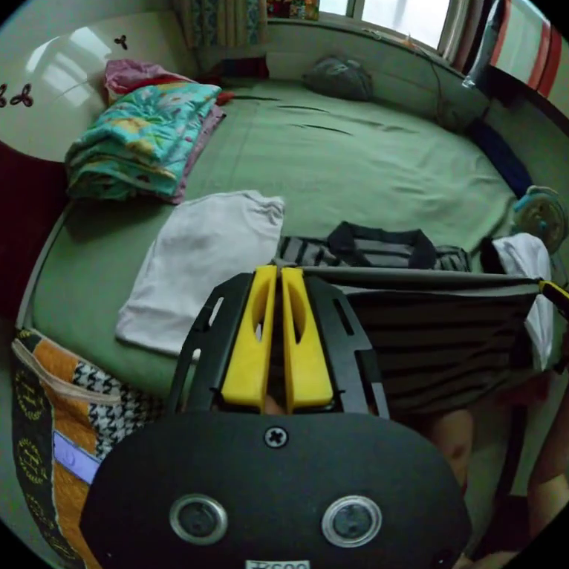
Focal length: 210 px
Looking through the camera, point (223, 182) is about 59.3 centimeters away.
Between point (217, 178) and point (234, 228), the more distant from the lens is point (217, 178).
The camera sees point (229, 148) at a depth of 67.5 centimeters.
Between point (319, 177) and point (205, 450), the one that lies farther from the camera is point (319, 177).
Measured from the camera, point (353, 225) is 51.7 centimeters away.
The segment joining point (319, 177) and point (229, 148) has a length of 37.2 centimeters.
